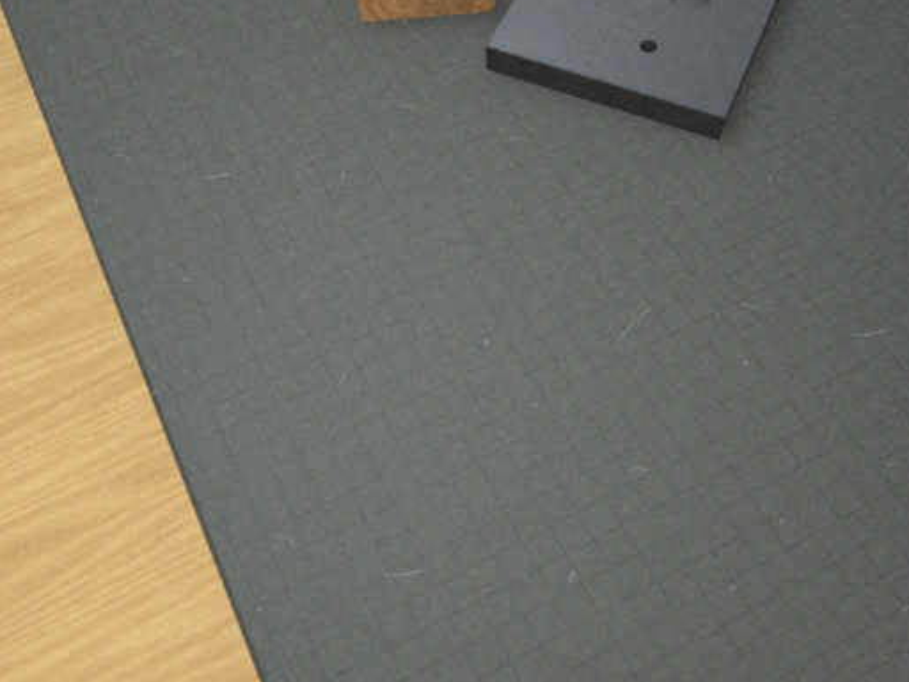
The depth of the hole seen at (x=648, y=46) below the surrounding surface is 0.2 inches.
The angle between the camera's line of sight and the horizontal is 61 deg.
